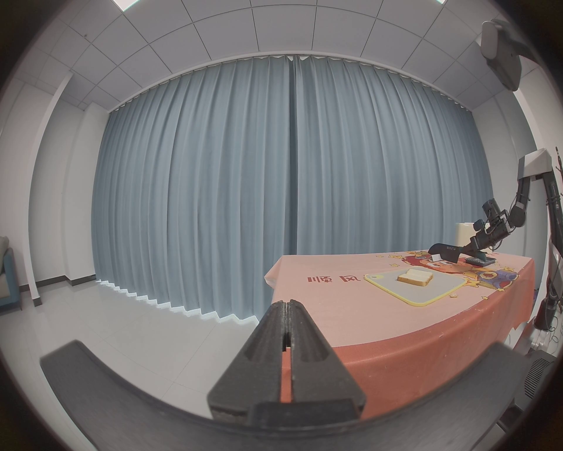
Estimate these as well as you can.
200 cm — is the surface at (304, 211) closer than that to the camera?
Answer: yes
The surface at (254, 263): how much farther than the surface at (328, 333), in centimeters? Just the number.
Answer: 102.7
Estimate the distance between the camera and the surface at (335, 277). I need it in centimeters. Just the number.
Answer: 40.5
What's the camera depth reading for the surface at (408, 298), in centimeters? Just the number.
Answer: 23.3
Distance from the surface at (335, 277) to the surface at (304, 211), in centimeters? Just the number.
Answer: 79.7
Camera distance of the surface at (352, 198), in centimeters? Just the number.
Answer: 116.9
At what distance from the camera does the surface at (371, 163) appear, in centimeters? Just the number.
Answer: 114.4
